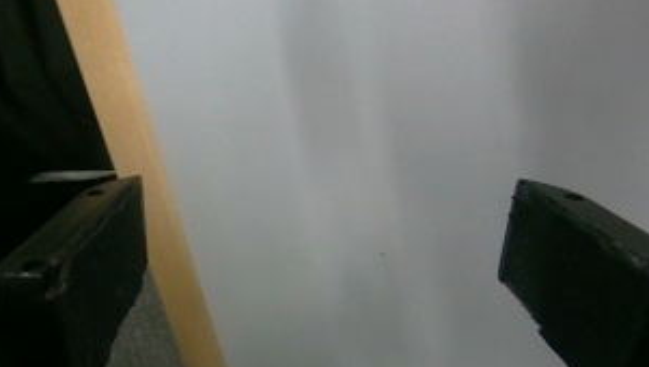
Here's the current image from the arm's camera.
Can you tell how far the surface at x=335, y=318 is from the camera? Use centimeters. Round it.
Depth: 20 centimeters.

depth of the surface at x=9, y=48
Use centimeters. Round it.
Around 23 centimeters.

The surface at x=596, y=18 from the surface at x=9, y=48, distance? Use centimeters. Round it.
Roughly 26 centimeters in a straight line.

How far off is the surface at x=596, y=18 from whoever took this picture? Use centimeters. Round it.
I'd estimate 16 centimeters.

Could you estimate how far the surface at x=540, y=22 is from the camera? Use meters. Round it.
The camera is 0.16 meters from the surface at x=540, y=22.

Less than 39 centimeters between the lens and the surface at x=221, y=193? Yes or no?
Yes.

